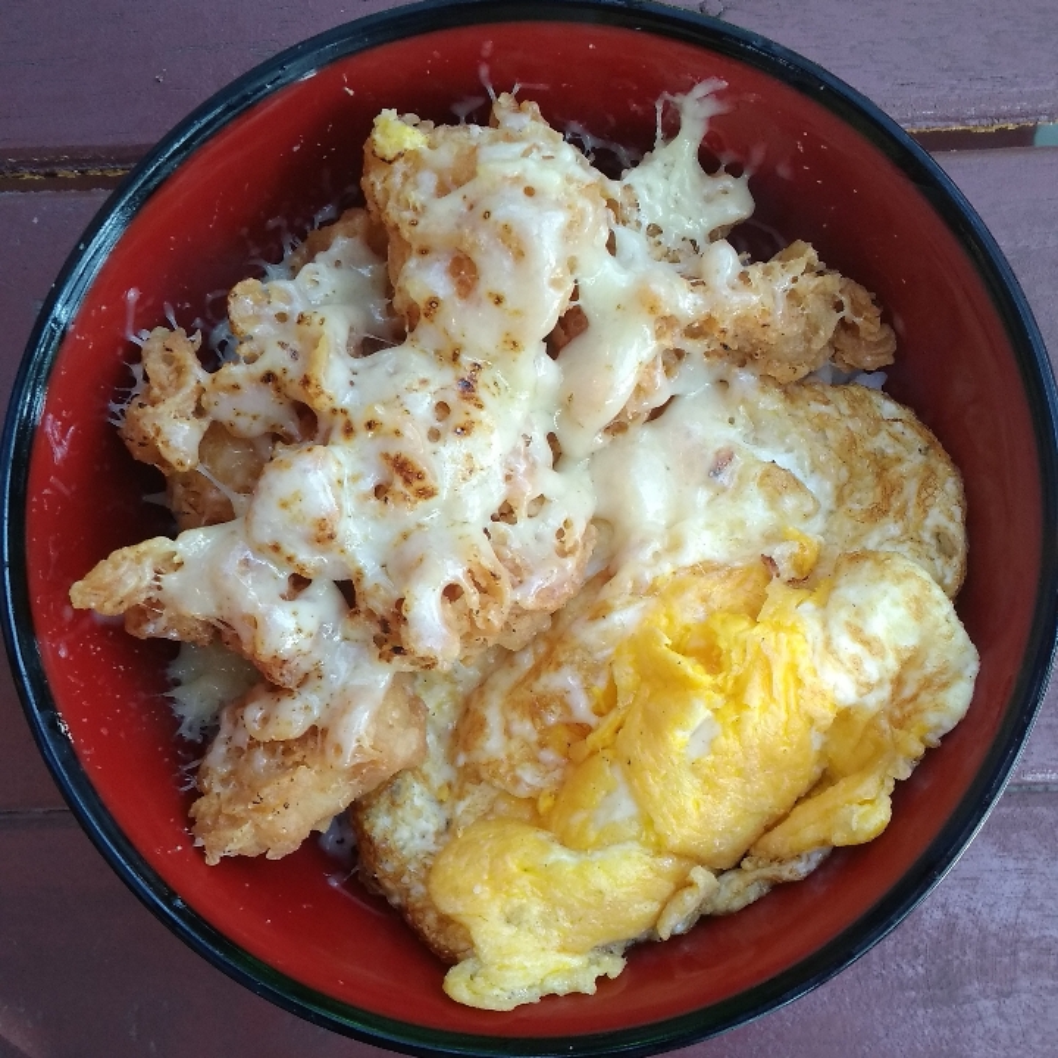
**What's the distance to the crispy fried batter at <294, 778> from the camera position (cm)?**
23.2 centimeters

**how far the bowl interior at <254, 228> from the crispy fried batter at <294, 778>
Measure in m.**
0.083 meters

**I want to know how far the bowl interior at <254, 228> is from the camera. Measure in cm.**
24.7 centimeters

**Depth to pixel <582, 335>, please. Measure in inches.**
9.2 inches

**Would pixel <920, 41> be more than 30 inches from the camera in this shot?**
no

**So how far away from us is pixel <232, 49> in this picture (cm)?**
27.3 centimeters

